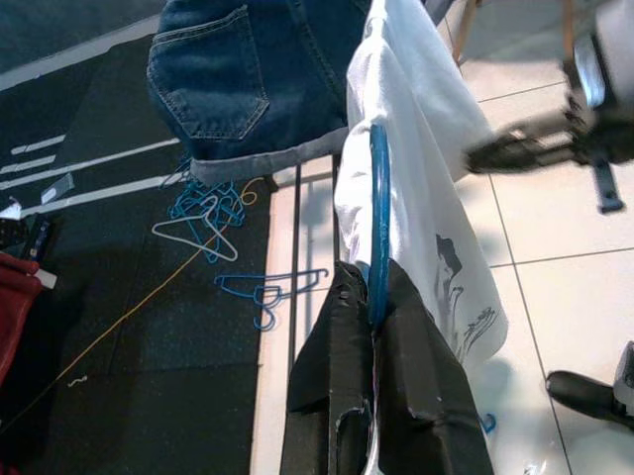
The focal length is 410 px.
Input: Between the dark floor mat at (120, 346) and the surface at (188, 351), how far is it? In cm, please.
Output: Around 23 cm, point to point.
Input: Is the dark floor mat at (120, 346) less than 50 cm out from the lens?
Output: no
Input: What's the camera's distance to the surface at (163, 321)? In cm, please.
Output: Close to 114 cm.
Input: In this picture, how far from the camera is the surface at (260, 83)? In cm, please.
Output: 46 cm or so.
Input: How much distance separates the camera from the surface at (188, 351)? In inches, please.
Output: The camera is 42 in from the surface at (188, 351).
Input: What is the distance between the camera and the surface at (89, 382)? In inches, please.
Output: Its depth is about 44 in.
